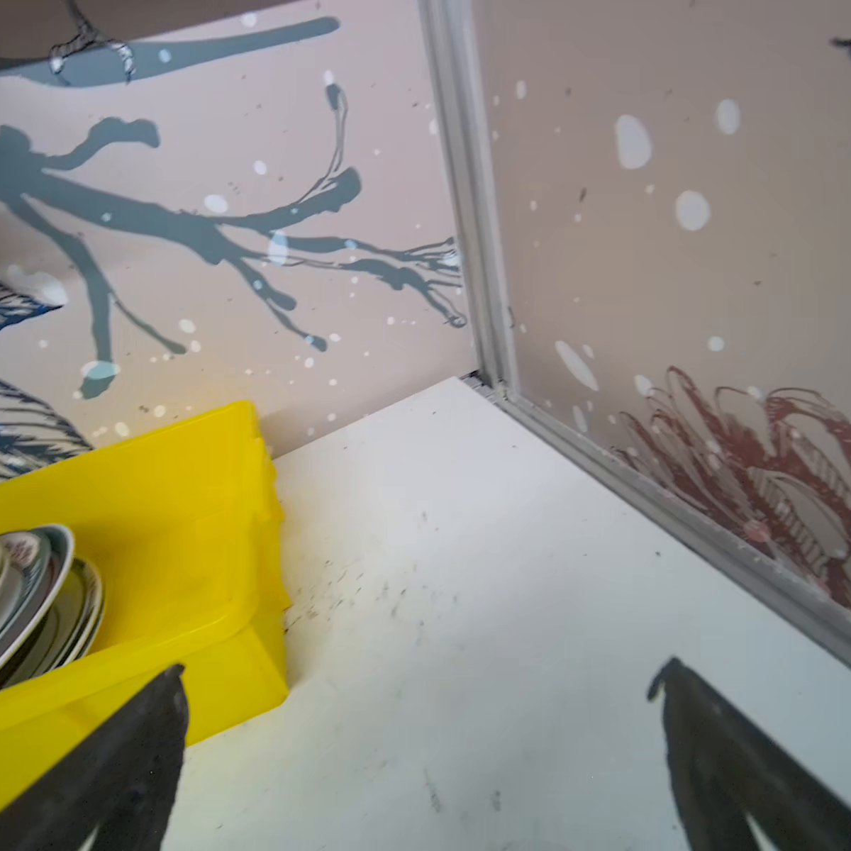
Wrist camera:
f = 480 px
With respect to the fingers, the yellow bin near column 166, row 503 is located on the left.
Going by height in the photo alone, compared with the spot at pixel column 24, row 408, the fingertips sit lower.
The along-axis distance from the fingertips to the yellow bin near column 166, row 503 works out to 31.0 cm.
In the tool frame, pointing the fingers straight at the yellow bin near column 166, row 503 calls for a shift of 24.9 cm to the left and 18.2 cm down.
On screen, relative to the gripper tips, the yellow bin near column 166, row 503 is higher.
